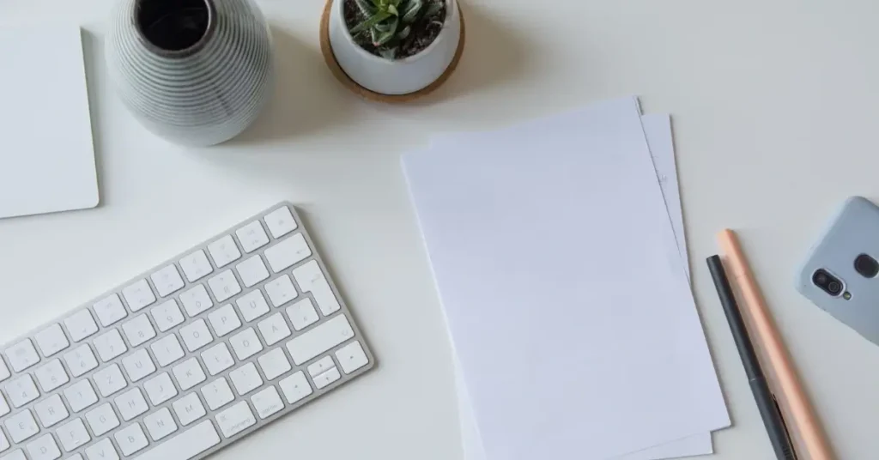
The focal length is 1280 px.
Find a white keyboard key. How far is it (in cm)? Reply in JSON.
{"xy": [320, 340], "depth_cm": 76.6}
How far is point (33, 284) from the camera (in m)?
0.78
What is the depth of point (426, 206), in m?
0.79
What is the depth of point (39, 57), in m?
0.78
